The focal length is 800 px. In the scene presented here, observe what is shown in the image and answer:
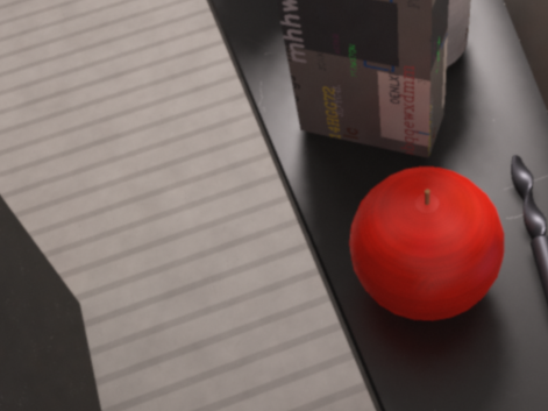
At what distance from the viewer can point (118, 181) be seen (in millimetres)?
1376

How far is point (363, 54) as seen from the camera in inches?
17.72

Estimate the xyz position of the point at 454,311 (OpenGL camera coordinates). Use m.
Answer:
(0.092, -0.054, -0.405)

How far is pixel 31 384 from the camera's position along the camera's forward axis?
872 mm

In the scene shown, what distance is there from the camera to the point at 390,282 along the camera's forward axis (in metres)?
0.40

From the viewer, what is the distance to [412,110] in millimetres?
473

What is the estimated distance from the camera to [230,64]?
1.50m

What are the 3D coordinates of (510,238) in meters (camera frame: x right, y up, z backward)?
(0.139, -0.019, -0.464)

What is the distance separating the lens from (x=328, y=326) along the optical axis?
45.81 inches

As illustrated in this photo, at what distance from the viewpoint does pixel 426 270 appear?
38.8 centimetres

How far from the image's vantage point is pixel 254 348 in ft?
3.81

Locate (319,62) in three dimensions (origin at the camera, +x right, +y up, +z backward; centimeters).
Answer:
(2.7, 8.4, -47.0)
